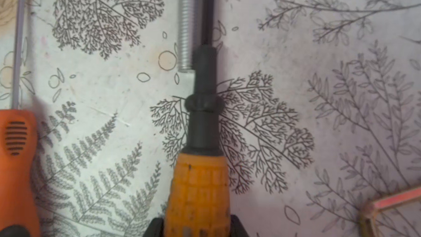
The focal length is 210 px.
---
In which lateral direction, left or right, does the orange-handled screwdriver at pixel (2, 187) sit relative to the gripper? left
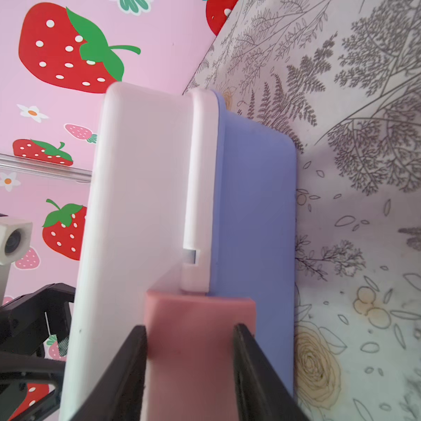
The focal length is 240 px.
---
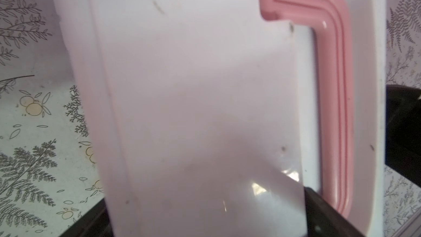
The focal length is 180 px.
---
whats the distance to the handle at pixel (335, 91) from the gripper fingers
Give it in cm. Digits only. 8.0
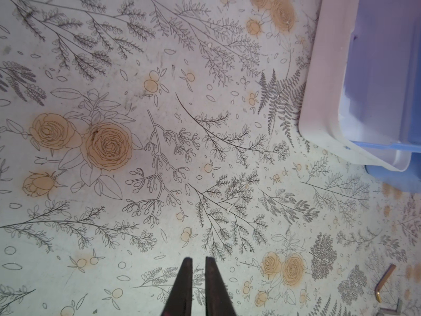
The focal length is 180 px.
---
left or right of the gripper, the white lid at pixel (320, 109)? right
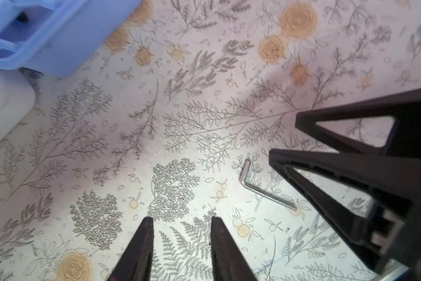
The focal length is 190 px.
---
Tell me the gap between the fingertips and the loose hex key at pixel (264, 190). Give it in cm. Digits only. 14.2
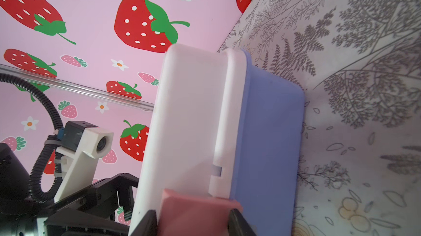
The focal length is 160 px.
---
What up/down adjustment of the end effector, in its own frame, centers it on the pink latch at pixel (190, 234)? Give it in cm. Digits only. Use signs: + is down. 0.4
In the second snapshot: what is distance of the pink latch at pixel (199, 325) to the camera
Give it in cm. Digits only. 9.2
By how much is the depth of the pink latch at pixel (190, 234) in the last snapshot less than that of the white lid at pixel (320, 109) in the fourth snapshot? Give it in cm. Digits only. 11.2
